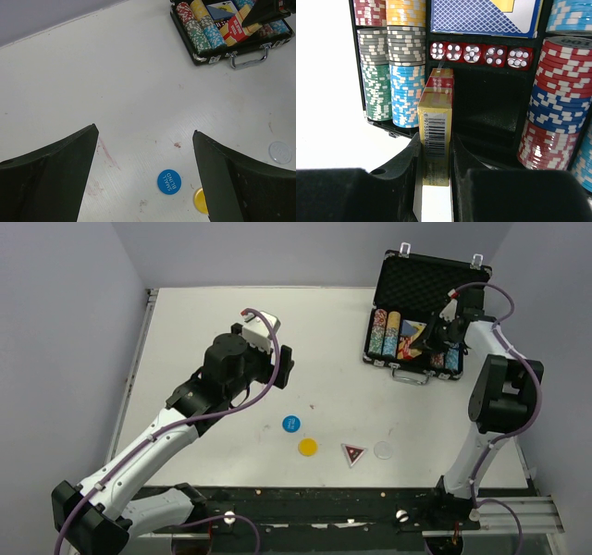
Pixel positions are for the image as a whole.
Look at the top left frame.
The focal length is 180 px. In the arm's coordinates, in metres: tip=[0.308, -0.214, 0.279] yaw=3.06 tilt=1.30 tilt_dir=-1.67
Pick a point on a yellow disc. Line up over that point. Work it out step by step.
Yellow disc: pixel (199, 200)
Spot straight below the gripper: (142, 172)
Gap right in the picture ≈ 0.117 m
Gap up in the picture ≈ -0.057 m
Picture right, in the arm's axes = (cos(yaw), sin(yaw)) = (cos(3.06), sin(3.06)) = (-0.997, 0.082)
Picture up, in the arm's axes = (-sin(yaw), cos(yaw)) = (-0.082, -0.997)
Move = gap right × picture right + gap up × picture up = 0.117 × (-0.997, 0.082) + (-0.057) × (-0.082, -0.997) = (-0.112, 0.066) m
Target = tip + move = (0.308, -0.214) + (-0.112, 0.066) = (0.196, -0.148) m
Distance to move = √((-0.112)² + 0.066²) = 0.130 m
Lined up already (within 0.02 m)? 0.130 ≥ 0.02, so no
